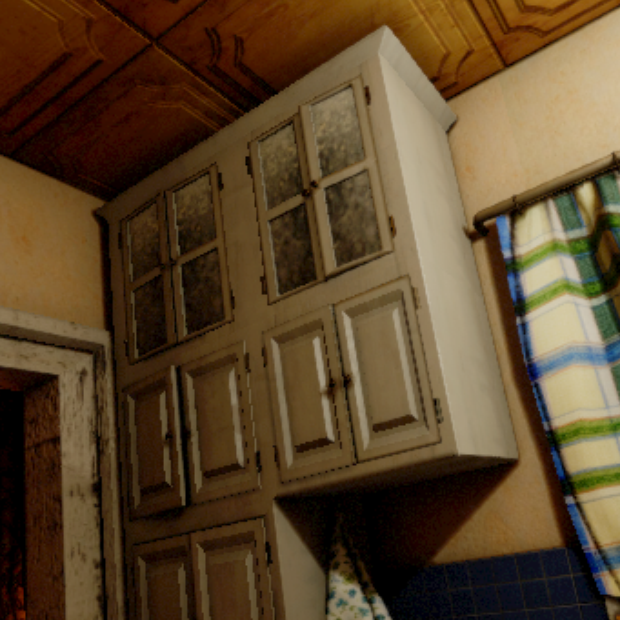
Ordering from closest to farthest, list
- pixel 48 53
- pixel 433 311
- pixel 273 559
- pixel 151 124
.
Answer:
pixel 433 311
pixel 273 559
pixel 48 53
pixel 151 124

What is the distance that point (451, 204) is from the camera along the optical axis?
1995 mm

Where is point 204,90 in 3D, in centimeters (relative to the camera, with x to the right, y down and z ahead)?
(-33, -73, 216)

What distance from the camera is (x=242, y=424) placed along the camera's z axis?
6.09ft

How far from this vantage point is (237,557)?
5.65 ft

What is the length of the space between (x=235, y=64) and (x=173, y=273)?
724mm

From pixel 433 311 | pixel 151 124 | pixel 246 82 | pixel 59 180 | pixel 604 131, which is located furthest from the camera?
pixel 59 180

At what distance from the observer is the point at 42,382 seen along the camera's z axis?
88.5 inches

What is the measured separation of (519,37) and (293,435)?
154cm

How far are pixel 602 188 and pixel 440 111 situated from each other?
0.68 metres

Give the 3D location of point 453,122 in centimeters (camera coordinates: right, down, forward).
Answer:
(55, -69, 224)

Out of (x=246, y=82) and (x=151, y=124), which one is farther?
(x=151, y=124)

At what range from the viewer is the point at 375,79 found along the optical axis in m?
1.85

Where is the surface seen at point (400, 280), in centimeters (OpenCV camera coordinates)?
(26, -8, 162)

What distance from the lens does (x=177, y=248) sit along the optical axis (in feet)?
7.32

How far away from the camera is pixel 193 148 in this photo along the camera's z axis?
229 cm

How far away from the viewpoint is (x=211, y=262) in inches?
83.5

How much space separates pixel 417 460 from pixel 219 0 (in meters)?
1.42

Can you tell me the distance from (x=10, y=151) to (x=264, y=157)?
95 cm

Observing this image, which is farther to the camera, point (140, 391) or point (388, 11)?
point (140, 391)

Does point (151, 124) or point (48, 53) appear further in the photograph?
point (151, 124)

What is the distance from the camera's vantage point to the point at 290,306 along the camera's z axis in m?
1.84

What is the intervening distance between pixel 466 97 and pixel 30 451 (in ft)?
6.72
